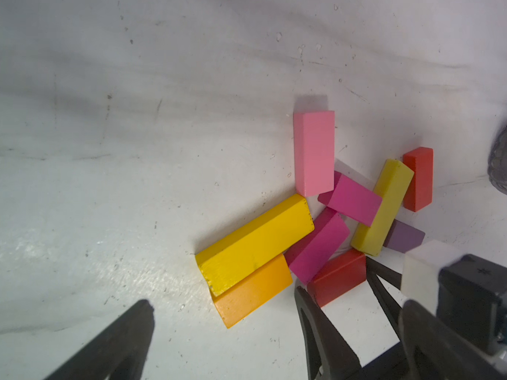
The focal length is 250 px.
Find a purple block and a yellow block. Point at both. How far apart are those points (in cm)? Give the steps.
Purple block: pixel (404, 238), depth ~ 26.2 cm
Yellow block: pixel (397, 174), depth ~ 23.5 cm
Offset in the image plane ~ 6.7 cm
Depth offset = 26.2 - 23.5 = 2.7 cm
Straight-line distance = sqrt(offset in the image plane**2 + depth offset**2) = sqrt(6.7**2 + 2.7**2) = 7.2 cm
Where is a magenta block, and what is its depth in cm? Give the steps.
Location: (308, 254)
Edge pixels: (293, 271), (341, 217)
Size in the image = sqrt((341 - 293)**2 + (271 - 217)**2) = 72 px
True size ~ 5.9 cm
Depth = focal length * true size / size in the image = 250 * 5.9 / 72 = 20.5 cm
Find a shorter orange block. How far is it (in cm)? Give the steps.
Location: (271, 278)
Edge pixels: (218, 312), (289, 270)
Size in the image = sqrt((289 - 218)**2 + (312 - 270)**2) = 82 px
True size ~ 5.9 cm
Depth = focal length * true size / size in the image = 250 * 5.9 / 82 = 18.0 cm
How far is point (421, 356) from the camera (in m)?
0.084
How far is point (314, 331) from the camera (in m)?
0.185
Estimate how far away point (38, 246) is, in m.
0.135
